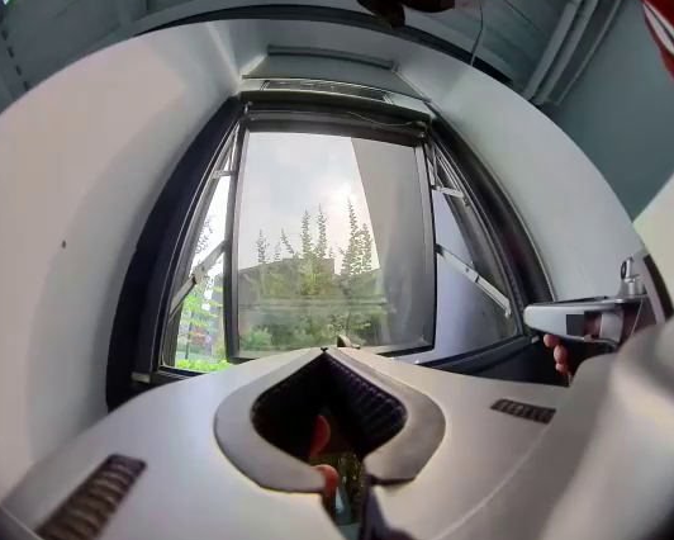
- Need depth of pixel (482, 306) from the camera.
- 18.5 inches
- If you measured straight from pixel (247, 336) to pixel (294, 107) with a ruler, what would you get?
- 29.5 inches
- How far from the camera would you say pixel (313, 298) is?
- 23.1 inches
- What distance separates pixel (332, 207) from the camera?
- 23.5 inches
- How far from the camera would you say pixel (294, 107) is?
- 19.2 inches
